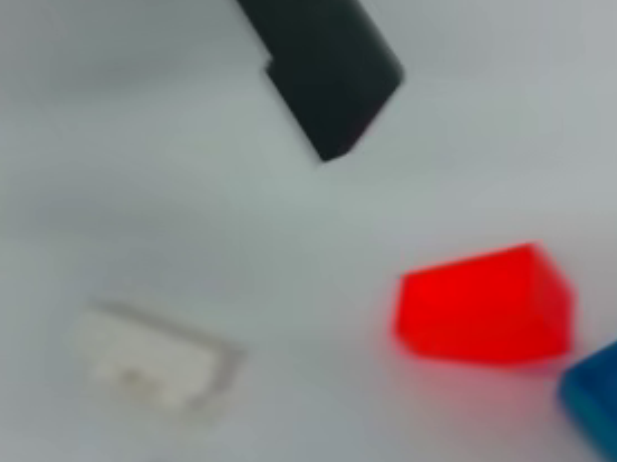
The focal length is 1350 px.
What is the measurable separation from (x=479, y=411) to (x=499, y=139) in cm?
7.6

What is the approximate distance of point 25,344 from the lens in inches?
11.56

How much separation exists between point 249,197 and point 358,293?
37mm

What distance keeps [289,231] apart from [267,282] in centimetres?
1.5

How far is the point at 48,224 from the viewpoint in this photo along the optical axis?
314 mm

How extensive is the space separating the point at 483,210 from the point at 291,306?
52 mm

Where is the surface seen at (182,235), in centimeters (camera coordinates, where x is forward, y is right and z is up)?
(31.2, -2.9, -0.1)

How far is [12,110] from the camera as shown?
13.21 inches

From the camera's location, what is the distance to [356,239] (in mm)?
312

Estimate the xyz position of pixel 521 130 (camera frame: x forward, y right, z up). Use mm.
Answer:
(332, 52, 24)

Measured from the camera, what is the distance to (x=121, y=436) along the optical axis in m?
0.280

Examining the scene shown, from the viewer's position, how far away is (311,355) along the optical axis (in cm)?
29.3

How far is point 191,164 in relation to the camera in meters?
0.326

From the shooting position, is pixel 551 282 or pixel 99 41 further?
pixel 99 41

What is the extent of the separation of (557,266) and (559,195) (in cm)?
2.0

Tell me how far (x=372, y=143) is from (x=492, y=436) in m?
0.083

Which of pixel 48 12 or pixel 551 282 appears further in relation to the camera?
pixel 48 12

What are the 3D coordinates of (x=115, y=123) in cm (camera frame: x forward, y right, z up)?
(33.3, -4.8, 2.7)

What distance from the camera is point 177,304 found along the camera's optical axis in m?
0.301

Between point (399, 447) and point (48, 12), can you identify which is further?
point (48, 12)

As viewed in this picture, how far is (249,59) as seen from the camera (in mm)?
347
